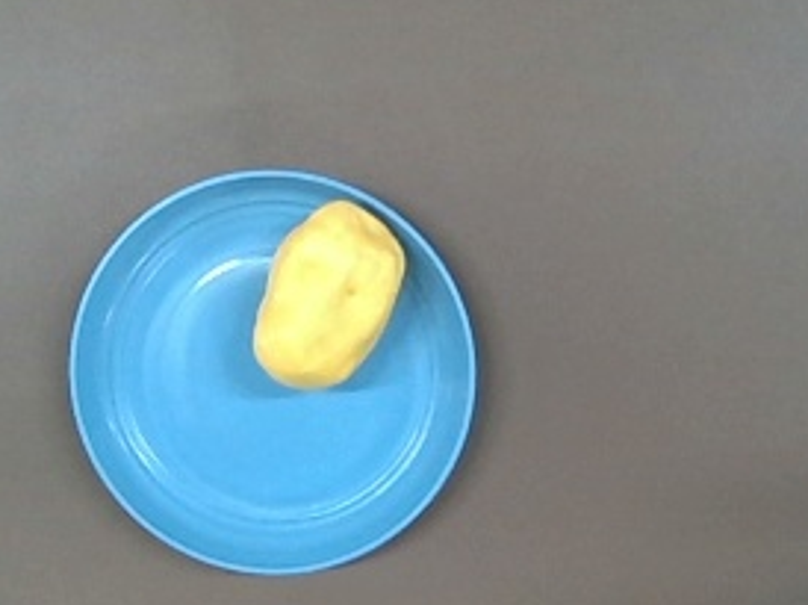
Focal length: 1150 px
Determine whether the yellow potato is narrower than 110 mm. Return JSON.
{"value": true}

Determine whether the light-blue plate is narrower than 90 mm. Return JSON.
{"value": false}

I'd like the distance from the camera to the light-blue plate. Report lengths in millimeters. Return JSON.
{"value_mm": 582}

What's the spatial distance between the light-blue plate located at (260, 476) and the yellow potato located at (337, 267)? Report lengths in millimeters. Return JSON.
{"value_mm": 123}

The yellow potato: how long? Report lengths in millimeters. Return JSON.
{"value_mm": 88}

